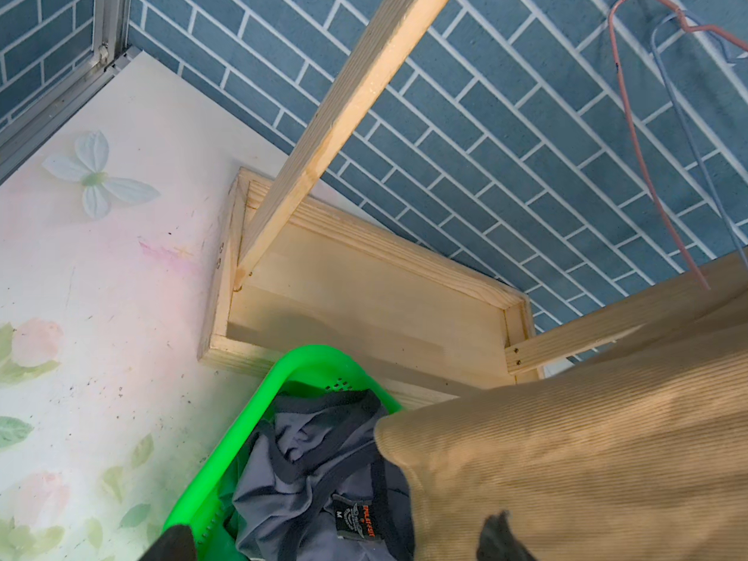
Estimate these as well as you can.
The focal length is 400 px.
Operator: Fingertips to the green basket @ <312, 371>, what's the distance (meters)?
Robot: Roughly 0.330 metres
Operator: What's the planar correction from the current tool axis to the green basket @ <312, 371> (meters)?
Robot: 0.022 metres left, 0.166 metres down
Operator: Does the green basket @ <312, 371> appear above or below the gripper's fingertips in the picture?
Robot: Above
